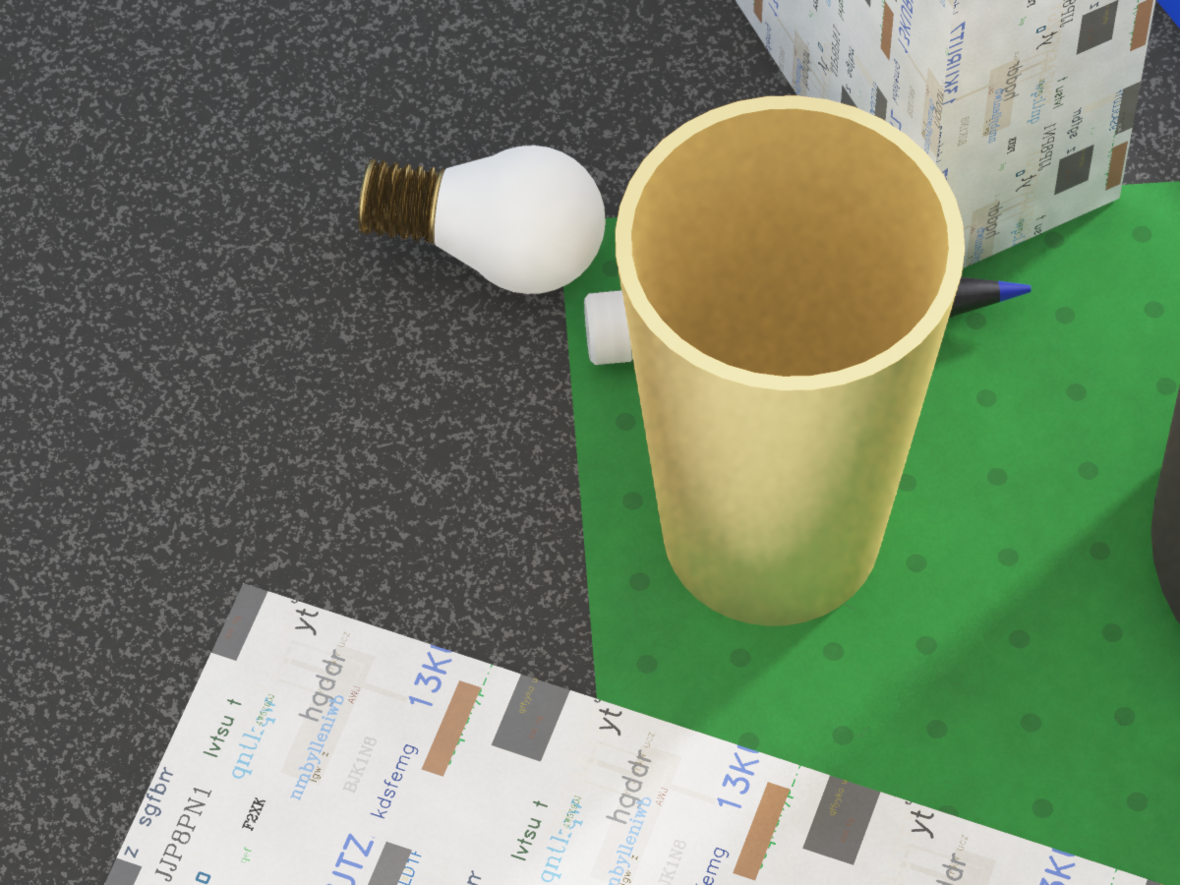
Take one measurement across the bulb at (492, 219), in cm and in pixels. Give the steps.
True size ~ 5.3 cm
Edges: (358, 219), (604, 219)
Apparent size = 604 - 358 = 246 px
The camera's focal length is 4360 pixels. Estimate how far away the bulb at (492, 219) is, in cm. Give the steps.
Depth = focal length * true size / apparent size = 4360 * 5.3 / 246 = 93.9 cm
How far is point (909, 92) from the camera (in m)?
0.910
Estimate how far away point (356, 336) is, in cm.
95.1
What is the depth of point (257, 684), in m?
0.908
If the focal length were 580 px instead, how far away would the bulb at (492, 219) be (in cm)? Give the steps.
Depth = focal length * true size / apparent size = 580 * 5.3 / 246 = 12.5 cm
